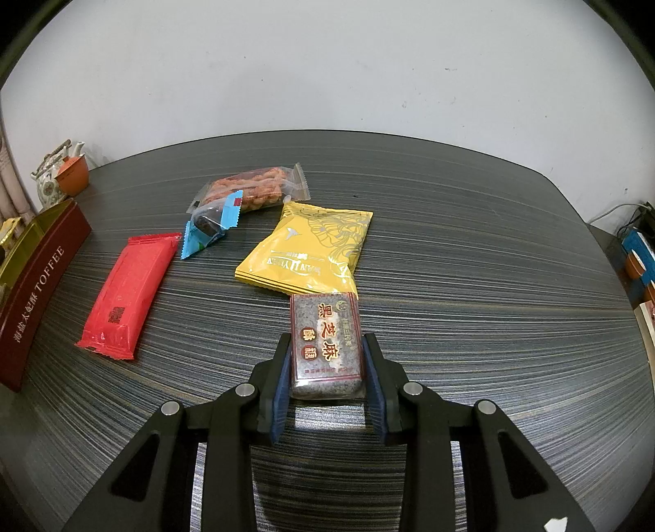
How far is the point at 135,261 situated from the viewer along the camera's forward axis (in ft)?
0.509

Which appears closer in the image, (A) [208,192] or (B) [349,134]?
(A) [208,192]

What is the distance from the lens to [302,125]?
1.127ft

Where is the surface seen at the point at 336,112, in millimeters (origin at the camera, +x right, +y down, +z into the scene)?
(17, -246, 323)

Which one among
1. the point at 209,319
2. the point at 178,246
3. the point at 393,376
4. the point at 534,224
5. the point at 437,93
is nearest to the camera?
the point at 393,376

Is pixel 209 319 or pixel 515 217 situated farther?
pixel 515 217

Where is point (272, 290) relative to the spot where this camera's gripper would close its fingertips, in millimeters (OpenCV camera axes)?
(-32, -28, 17)

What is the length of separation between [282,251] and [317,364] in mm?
76

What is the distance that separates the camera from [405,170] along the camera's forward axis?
256 mm

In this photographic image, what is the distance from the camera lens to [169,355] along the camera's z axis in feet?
0.403

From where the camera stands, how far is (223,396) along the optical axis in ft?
0.234

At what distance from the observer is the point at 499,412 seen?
2.25 inches

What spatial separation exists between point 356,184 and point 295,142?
142 mm

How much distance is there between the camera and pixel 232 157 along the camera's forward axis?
0.290 metres

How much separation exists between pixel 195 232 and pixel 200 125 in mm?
313

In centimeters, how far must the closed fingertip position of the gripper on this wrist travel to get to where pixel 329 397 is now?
3.4

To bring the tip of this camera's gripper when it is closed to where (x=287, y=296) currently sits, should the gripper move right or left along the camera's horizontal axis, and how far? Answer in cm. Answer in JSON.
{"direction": "left", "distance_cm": 2.4}

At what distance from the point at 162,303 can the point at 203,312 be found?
0.036 metres

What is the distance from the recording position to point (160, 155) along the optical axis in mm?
341

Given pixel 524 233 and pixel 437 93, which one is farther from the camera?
pixel 437 93

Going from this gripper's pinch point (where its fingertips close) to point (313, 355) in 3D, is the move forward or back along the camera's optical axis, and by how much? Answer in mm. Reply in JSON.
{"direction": "back", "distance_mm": 26}

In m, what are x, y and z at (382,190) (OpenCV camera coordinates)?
(0.054, -0.081, 0.225)

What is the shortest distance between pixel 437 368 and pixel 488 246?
0.121 meters

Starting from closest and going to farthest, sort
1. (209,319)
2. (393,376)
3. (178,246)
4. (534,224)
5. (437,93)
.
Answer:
(393,376), (209,319), (178,246), (534,224), (437,93)

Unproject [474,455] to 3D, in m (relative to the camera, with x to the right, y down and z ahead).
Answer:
(0.043, 0.052, 0.050)

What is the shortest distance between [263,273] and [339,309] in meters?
0.053

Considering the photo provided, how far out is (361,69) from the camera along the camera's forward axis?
265 mm
